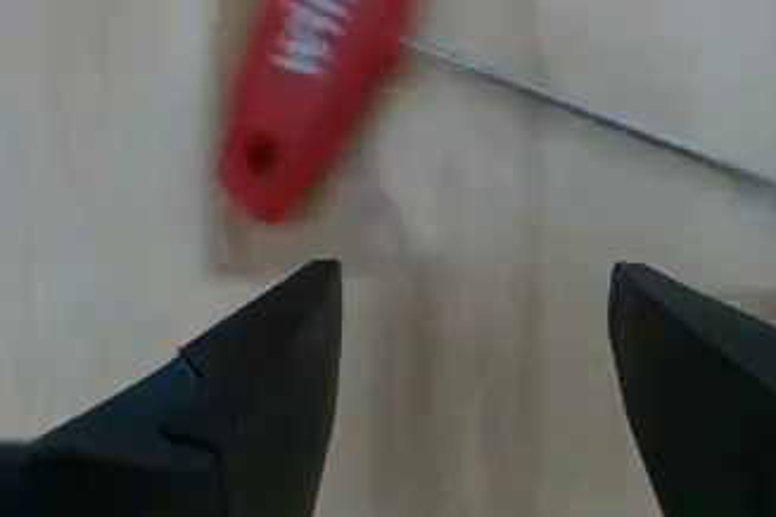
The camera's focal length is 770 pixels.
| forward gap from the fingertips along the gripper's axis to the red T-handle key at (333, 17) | 3.7 cm |
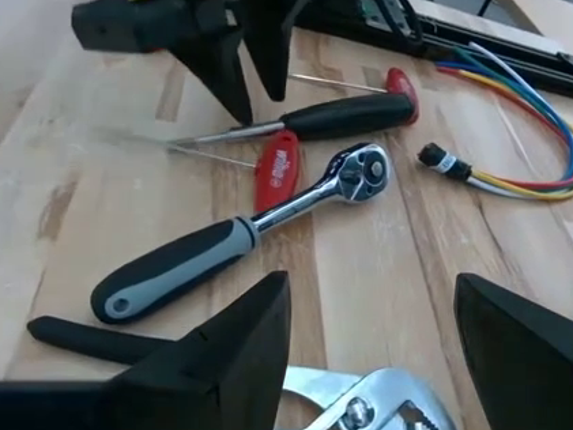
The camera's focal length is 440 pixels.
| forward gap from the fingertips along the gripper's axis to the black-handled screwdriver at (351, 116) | 24.2 cm |
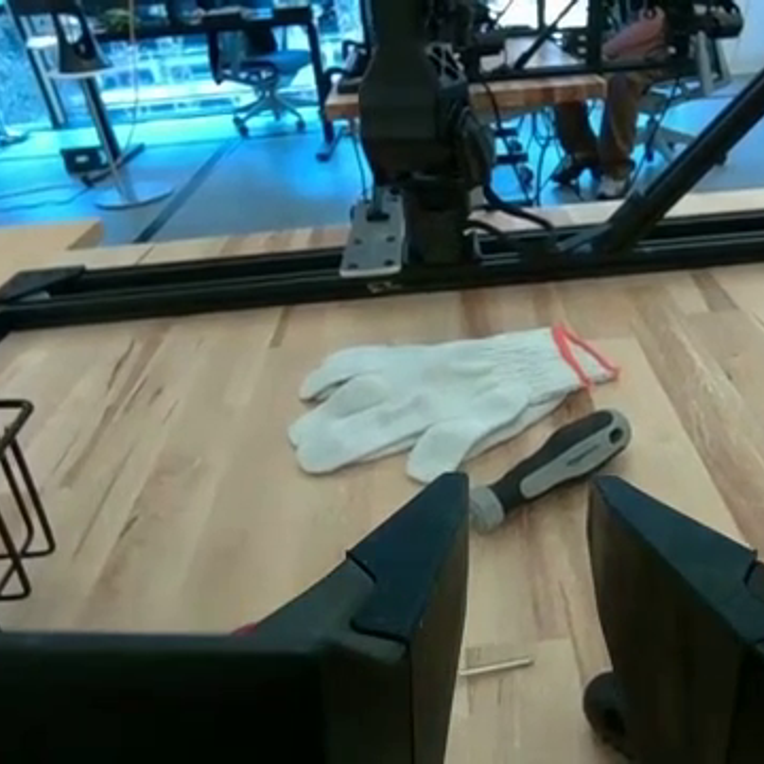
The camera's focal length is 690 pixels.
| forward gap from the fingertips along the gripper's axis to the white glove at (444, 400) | 28.9 cm |
